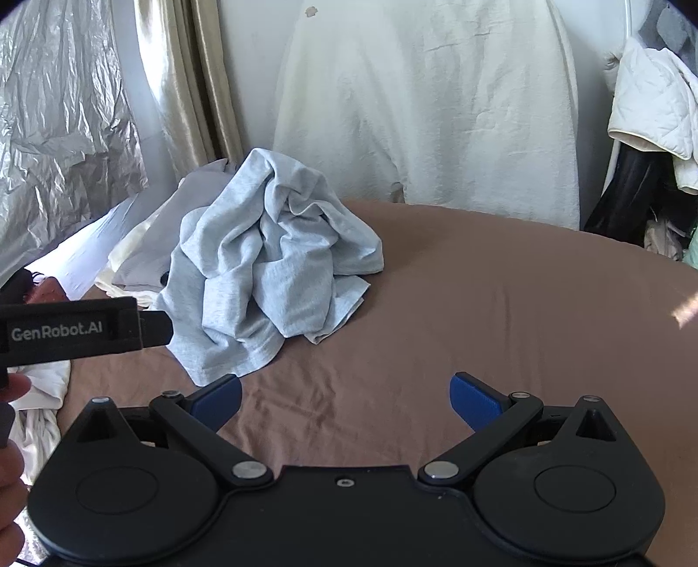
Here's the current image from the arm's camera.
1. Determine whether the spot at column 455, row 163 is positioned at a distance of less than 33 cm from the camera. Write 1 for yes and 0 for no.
0
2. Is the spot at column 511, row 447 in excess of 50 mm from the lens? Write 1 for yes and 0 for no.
1
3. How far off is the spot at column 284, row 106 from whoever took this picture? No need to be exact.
74 cm
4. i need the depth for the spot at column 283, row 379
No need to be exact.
35 cm
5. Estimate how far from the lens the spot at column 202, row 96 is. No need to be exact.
89 cm
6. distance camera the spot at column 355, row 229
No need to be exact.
40 cm
